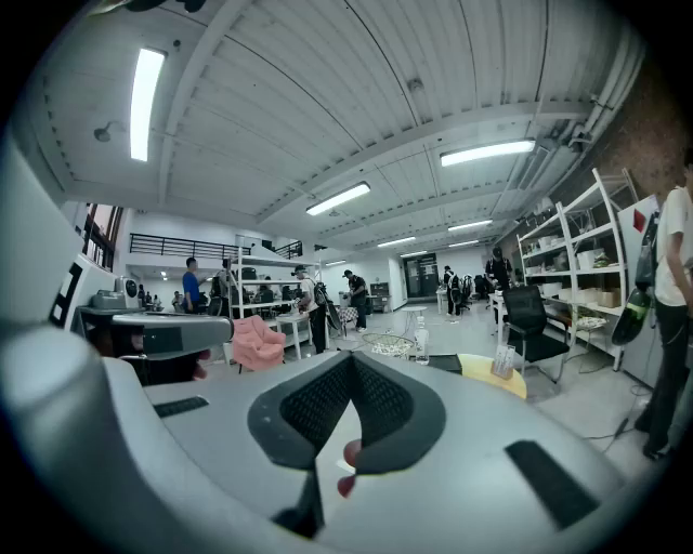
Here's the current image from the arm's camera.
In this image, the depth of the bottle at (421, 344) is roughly 0.7 metres.
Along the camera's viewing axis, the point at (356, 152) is 1.9 metres out.
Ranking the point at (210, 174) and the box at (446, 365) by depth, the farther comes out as the point at (210, 174).
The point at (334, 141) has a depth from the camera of 1.7 metres.
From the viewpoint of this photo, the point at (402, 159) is 2.1 metres away.
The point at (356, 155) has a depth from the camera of 1.9 metres.
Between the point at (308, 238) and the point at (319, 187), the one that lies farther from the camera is the point at (308, 238).
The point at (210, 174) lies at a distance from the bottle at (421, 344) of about 3.2 metres.
